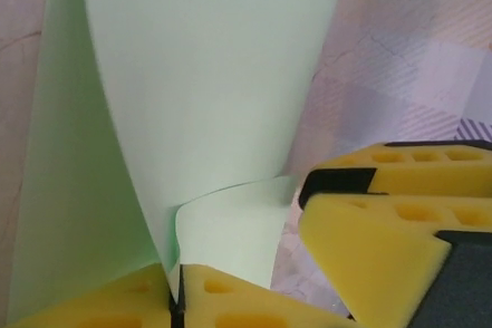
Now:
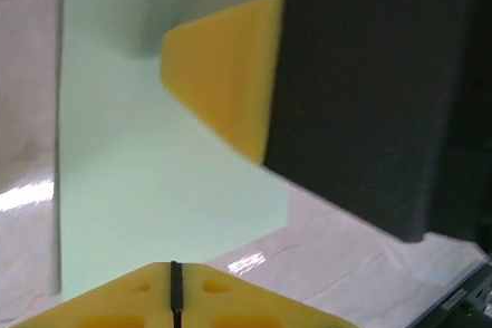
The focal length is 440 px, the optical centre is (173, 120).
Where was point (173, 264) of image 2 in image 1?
on the gripper
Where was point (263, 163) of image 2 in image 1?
moved
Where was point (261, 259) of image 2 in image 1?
out of view
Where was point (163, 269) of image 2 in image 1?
on the gripper
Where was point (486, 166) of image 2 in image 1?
out of view
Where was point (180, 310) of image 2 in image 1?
on the gripper
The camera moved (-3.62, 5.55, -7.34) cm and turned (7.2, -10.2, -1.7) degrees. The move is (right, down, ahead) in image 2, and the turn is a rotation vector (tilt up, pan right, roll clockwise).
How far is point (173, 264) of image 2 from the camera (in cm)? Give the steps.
In image 1: it moves with the camera, so can't triangulate
Depth by eye ≈ 8.7 cm
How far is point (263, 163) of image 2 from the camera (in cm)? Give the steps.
In image 1: it moved, so can't triangulate
Depth by eye ≈ 8.8 cm
